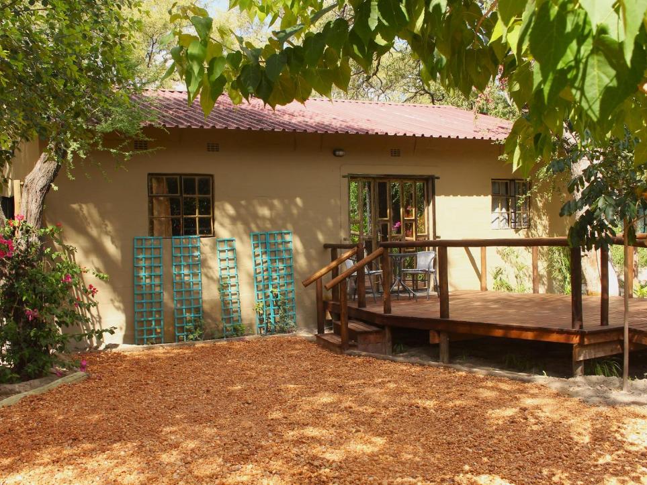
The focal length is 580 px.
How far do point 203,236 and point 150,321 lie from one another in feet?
4.66

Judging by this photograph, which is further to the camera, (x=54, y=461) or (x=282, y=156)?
(x=282, y=156)

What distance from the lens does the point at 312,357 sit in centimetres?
700

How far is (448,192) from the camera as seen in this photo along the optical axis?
1025 centimetres

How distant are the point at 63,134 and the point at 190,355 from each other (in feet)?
11.0

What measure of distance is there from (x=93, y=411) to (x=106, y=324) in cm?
327

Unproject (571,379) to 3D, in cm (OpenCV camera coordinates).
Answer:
(235, 130, 553)

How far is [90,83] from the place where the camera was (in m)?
5.52

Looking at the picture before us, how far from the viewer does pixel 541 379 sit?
5.49 meters

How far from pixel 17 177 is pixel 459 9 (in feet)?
30.0

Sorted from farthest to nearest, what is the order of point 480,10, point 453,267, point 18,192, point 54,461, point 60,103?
point 453,267 → point 18,192 → point 60,103 → point 54,461 → point 480,10

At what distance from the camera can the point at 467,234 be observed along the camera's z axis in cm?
1039

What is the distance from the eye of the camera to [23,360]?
5.87 meters

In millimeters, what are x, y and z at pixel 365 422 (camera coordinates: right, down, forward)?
(318, 1369, 4442)

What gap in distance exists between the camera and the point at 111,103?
6754 mm

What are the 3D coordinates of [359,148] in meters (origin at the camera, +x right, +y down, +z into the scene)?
(0.60, -1.55, 9.62)

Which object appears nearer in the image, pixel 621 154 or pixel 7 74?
pixel 7 74

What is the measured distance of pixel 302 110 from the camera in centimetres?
1054

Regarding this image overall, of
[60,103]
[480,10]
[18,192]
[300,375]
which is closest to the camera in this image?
[480,10]

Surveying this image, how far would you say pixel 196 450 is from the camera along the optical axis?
3.91 meters

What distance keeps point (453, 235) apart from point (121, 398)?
6589 mm

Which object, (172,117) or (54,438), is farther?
(172,117)

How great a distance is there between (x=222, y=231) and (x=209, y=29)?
7.30m
